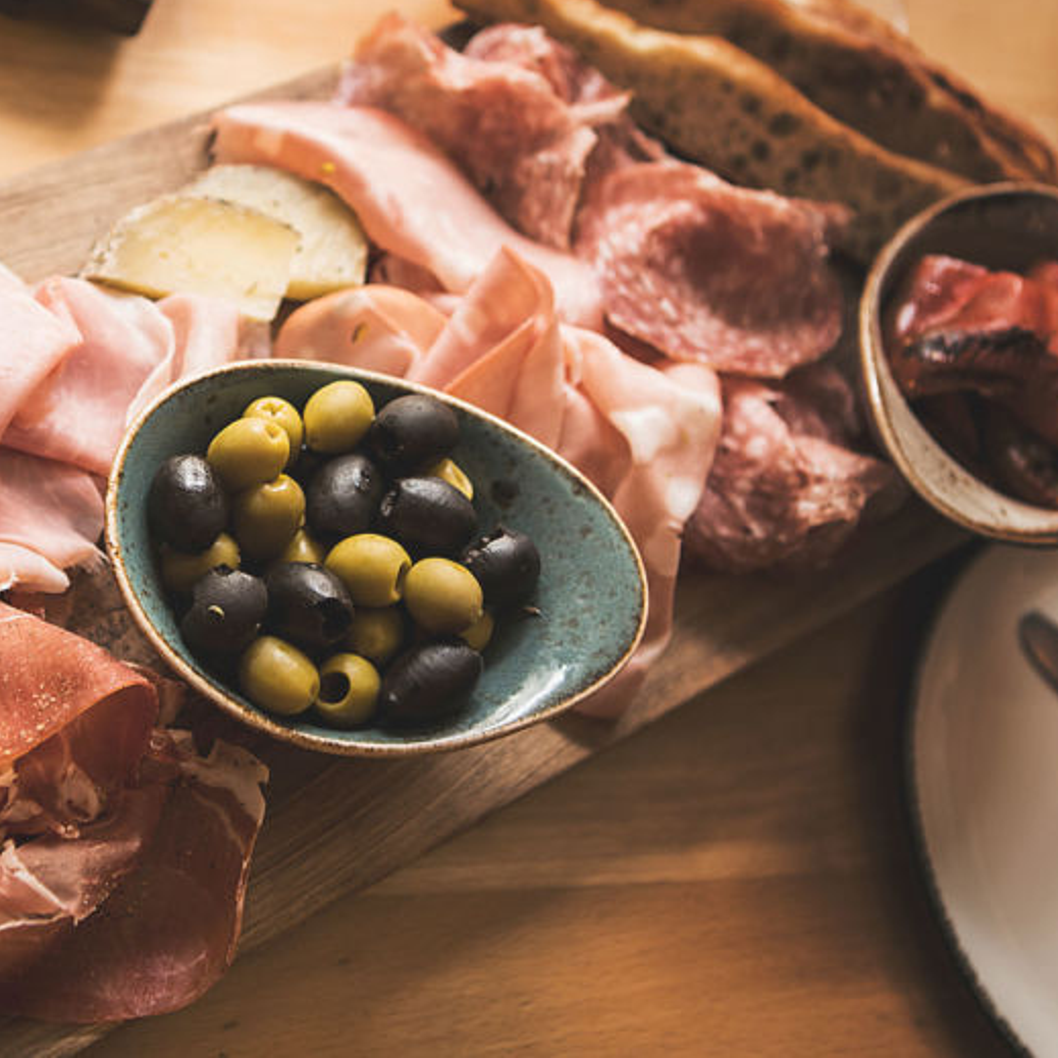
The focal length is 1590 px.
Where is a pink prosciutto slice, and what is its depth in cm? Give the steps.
Pixel: (398, 190)
Edge pixels: (235, 107), (598, 302)
Span in pixels = sqrt((598 - 235)^2 + (302 - 107)^2) = 412 px
True span ≈ 10.8 cm
Depth = focal length * true span / span in pixels = 1590 * 10.8 / 412 = 41.7 cm
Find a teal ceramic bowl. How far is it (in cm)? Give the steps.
Pixel: (502, 496)
Edge pixels: (115, 478), (641, 628)
Span in pixels = sqrt((641 - 115)^2 + (628 - 478)^2) = 547 px
True span ≈ 11.7 cm
Depth = focal length * true span / span in pixels = 1590 * 11.7 / 547 = 34.0 cm
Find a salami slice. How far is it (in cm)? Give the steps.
Pixel: (714, 268)
Edge pixels: (582, 210), (842, 325)
Span in pixels = sqrt((842 - 582)^2 + (325 - 210)^2) = 284 px
True span ≈ 7.7 cm
Depth = focal length * true span / span in pixels = 1590 * 7.7 / 284 = 43.1 cm
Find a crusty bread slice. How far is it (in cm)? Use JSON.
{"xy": [747, 25], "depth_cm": 46.8}
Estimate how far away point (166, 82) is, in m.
0.47
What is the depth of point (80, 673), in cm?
32.1
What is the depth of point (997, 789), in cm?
41.3
